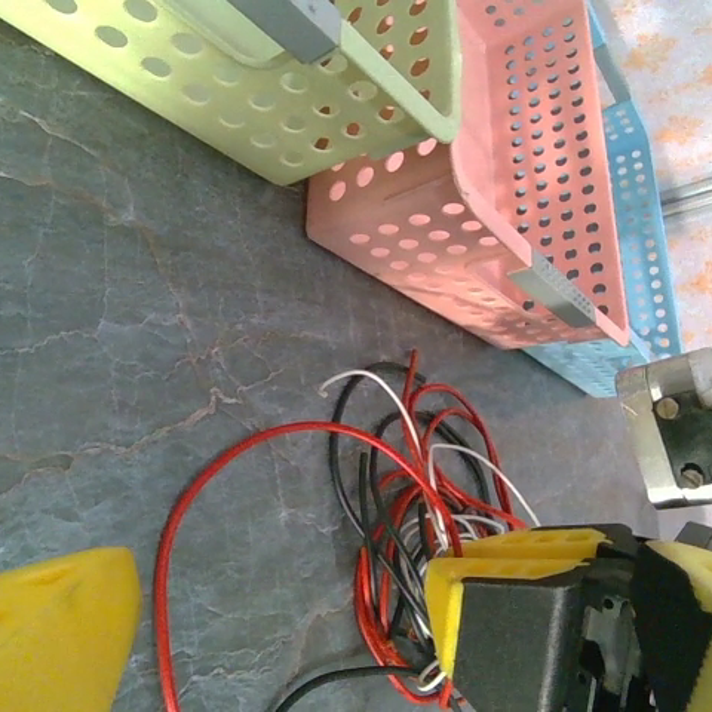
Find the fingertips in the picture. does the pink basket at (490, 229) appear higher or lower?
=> The pink basket at (490, 229) is higher in the picture.
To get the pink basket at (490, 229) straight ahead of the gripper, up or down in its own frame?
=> For pointing at the pink basket at (490, 229), the required vertical shift in the tool frame is up.
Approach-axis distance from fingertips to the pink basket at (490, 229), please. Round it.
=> Approx. 15cm.
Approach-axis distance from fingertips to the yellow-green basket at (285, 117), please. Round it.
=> Approx. 14cm.
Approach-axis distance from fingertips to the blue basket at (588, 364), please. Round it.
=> Approx. 33cm.
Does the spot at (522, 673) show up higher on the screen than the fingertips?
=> No.
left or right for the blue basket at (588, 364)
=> Right, judging by the image.
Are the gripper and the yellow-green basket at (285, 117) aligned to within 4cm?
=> No.
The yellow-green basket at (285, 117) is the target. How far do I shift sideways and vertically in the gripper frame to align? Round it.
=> It's 3cm left and 6cm up in the gripper's frame.
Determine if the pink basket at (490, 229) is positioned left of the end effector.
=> No.
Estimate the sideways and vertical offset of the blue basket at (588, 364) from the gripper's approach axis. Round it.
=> The sideways and vertical offset from the gripper's axis to the blue basket at (588, 364) is 16cm right and 13cm down.
